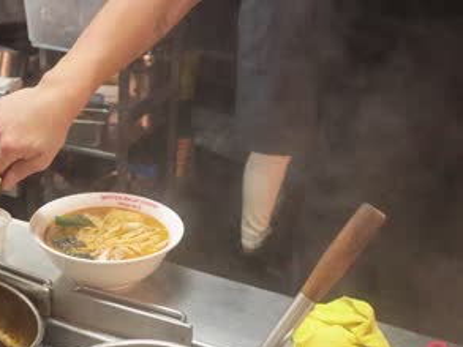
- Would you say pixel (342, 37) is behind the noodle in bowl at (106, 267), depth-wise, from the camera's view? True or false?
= true
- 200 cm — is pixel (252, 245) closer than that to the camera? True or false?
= false
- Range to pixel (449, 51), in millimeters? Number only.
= 2336
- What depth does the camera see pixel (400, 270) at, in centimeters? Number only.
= 271.5
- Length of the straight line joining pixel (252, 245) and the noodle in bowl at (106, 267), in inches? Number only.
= 55.1
